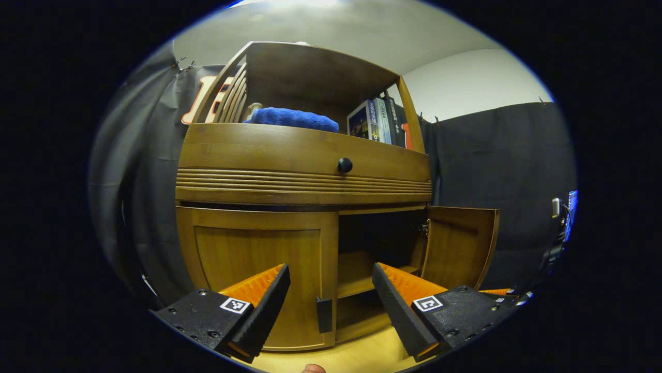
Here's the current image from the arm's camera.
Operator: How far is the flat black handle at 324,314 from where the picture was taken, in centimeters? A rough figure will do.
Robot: 25 cm.
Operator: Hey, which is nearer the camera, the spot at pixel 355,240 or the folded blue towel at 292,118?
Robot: The folded blue towel at 292,118 is closer to the camera.
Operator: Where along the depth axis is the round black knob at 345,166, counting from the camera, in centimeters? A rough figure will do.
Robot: The depth is 26 cm.
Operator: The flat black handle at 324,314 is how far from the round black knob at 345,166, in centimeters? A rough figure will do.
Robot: Best guess: 34 cm.
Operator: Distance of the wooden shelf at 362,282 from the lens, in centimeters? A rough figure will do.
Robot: The wooden shelf at 362,282 sits about 33 cm away.
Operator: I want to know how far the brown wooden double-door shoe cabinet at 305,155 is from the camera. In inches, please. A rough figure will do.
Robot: 10 in, roughly.
